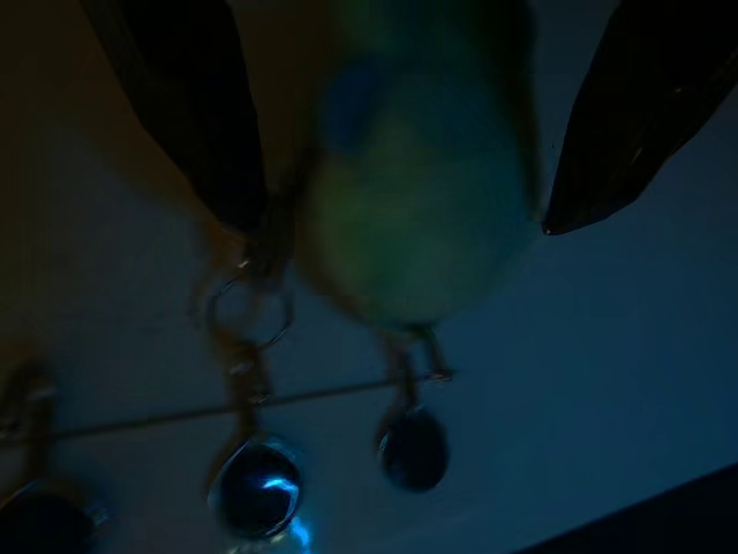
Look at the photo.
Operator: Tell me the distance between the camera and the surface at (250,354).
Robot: 12.4 cm
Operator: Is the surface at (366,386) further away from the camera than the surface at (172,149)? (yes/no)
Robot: yes
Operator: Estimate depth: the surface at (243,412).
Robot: 12.4 cm
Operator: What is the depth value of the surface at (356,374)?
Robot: 13.5 cm
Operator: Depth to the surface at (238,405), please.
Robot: 12.3 cm
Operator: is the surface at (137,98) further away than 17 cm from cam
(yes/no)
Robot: no
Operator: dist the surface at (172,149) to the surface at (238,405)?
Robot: 7.1 cm
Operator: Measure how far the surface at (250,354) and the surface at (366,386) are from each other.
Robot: 3.5 cm
